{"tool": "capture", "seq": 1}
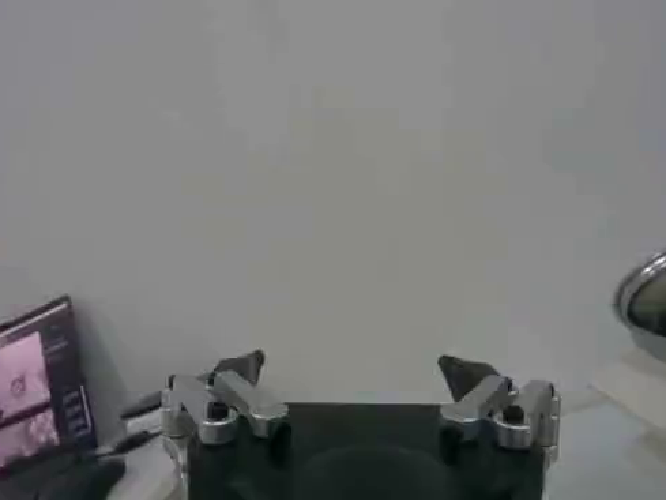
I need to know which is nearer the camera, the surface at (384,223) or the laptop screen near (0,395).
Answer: the surface at (384,223)
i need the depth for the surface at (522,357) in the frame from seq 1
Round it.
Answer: 0.63 metres
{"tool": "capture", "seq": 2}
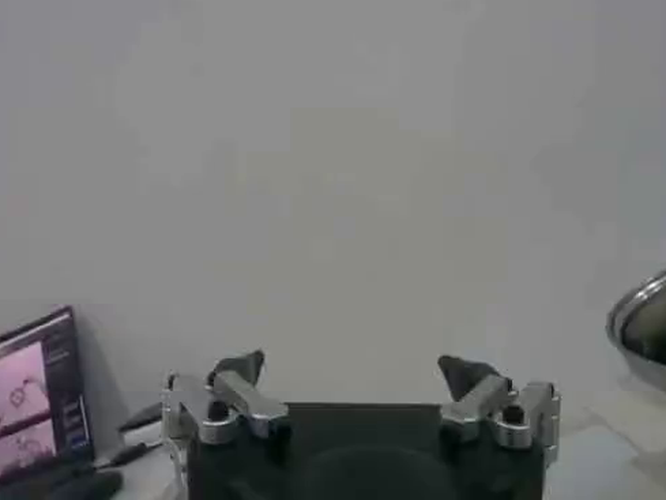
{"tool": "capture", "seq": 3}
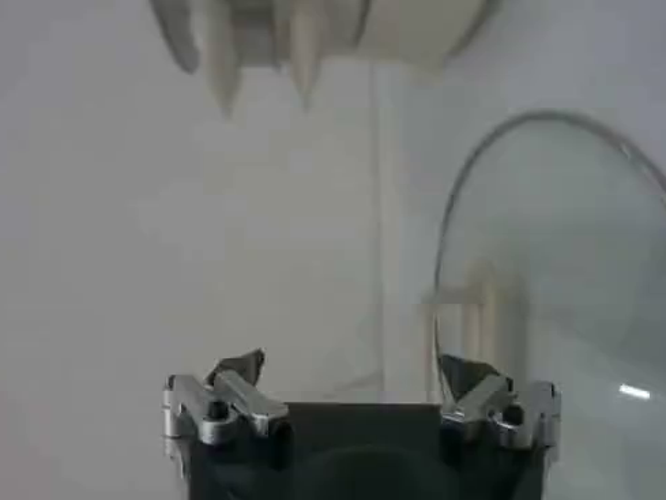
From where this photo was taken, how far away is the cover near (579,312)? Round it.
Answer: 0.25 metres
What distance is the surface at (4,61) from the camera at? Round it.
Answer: 0.59 metres
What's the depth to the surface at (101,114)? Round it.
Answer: 0.62 metres
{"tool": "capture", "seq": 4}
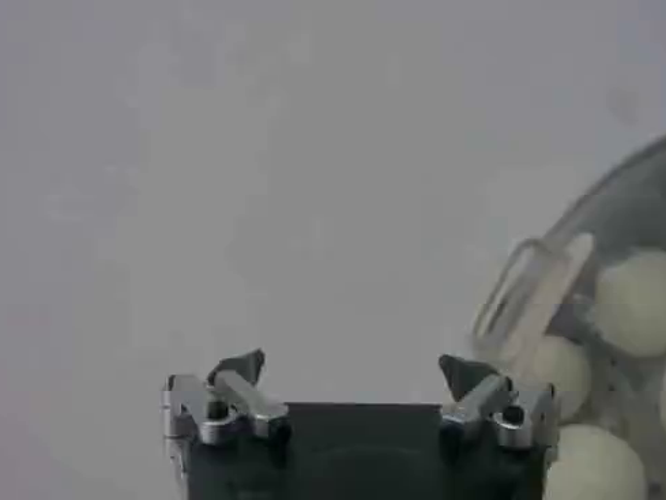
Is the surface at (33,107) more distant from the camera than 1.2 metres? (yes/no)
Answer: no
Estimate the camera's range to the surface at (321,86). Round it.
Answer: 0.57 metres
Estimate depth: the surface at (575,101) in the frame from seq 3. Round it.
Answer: 0.24 metres
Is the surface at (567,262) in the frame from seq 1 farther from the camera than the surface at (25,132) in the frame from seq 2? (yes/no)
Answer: no
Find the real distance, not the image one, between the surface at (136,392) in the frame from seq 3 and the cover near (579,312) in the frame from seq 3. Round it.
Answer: 0.63 metres
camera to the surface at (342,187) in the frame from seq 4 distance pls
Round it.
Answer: 0.57 metres
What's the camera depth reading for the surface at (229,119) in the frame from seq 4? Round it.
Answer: 0.56 metres
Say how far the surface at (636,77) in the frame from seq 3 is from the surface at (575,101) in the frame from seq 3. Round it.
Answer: 0.04 metres
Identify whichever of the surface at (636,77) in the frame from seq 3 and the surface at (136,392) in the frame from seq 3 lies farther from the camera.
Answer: the surface at (136,392) in the frame from seq 3
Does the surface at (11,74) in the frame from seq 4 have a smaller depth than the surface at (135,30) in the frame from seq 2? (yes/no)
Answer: yes
